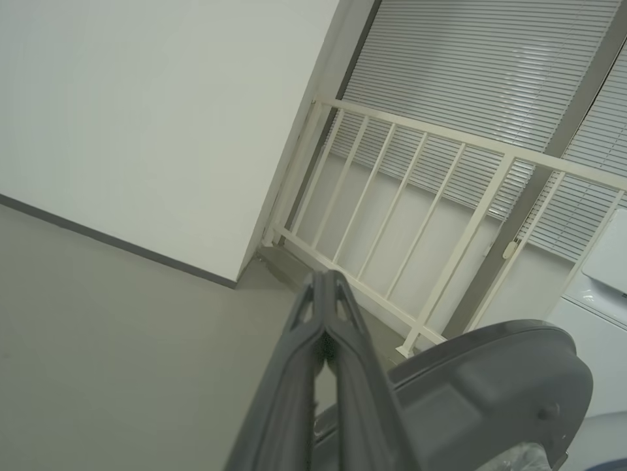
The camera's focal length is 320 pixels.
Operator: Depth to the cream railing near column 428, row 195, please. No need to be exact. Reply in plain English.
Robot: By my estimate, the cream railing near column 428, row 195 is 149 cm from the camera.
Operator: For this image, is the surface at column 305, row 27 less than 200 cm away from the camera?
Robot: Yes
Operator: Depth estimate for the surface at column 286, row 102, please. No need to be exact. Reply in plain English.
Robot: The surface at column 286, row 102 lies at roughly 120 cm from the camera.
